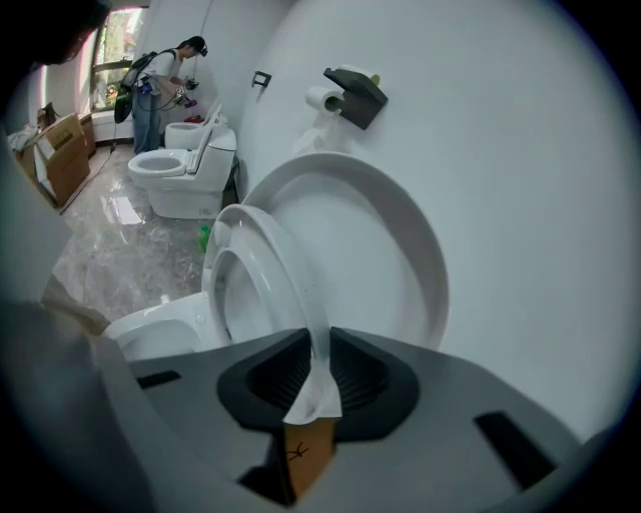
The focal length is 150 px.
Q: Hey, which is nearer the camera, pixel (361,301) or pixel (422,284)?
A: pixel (422,284)
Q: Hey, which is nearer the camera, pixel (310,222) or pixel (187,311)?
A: pixel (310,222)
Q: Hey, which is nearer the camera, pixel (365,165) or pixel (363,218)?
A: pixel (365,165)
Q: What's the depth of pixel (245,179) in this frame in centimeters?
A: 101.1 cm
